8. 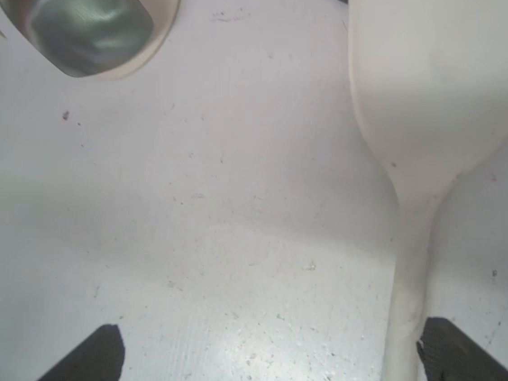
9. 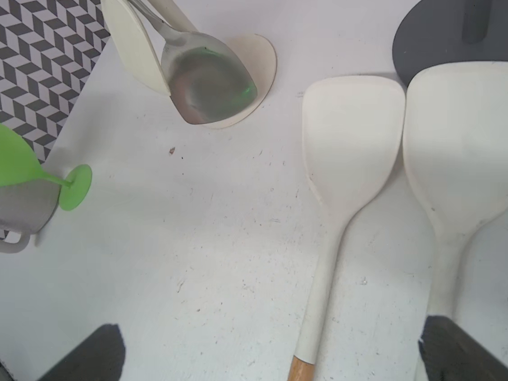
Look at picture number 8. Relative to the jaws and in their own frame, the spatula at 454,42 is eleven centimetres right, seven centimetres up and eleven centimetres forward.
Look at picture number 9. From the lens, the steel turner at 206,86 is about thirty-four centimetres away.
